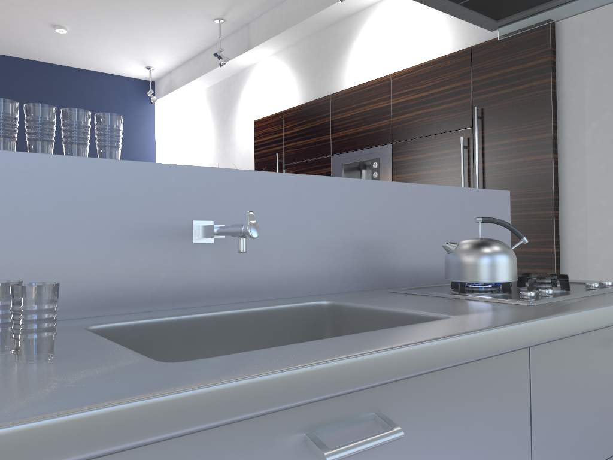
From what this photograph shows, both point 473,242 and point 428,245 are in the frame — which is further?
point 428,245

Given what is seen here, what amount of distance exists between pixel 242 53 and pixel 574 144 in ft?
12.7

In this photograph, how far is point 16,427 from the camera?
0.54 metres

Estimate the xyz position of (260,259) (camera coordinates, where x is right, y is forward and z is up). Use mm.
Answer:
(-139, 1593, -89)

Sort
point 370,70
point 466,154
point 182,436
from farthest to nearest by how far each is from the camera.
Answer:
point 370,70, point 466,154, point 182,436

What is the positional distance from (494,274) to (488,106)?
2556 mm

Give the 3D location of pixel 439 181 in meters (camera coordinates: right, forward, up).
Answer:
(1.04, 4.15, 0.38)

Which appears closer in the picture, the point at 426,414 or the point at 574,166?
the point at 426,414

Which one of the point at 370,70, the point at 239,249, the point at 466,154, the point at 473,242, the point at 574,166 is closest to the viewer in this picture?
the point at 239,249

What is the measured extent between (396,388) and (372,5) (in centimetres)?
454

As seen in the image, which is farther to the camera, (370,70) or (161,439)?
(370,70)

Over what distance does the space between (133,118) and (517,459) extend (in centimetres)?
764

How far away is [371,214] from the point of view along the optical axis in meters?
1.88

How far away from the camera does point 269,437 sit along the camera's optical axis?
0.76 metres

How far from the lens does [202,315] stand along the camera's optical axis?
135 cm

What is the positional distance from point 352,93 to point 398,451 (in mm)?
4352

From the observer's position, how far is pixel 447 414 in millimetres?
1012

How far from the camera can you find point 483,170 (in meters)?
3.84

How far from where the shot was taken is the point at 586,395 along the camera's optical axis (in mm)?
1360

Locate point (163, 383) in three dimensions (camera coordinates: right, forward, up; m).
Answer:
(-0.19, 0.69, -0.20)

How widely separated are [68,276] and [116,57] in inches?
255

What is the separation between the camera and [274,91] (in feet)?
19.9

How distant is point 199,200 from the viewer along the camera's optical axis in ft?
4.84
